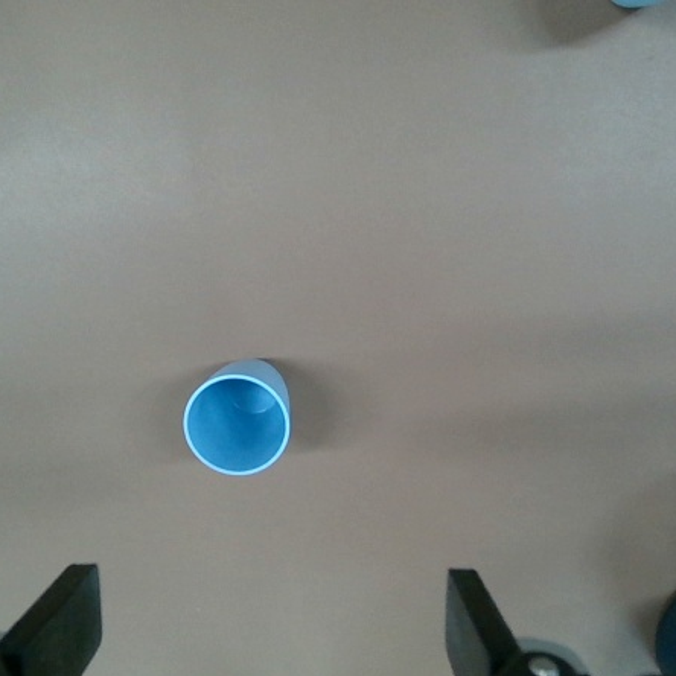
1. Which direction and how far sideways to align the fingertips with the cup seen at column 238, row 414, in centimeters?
5.6 centimeters left.
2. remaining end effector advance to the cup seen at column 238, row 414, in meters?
0.356 meters.
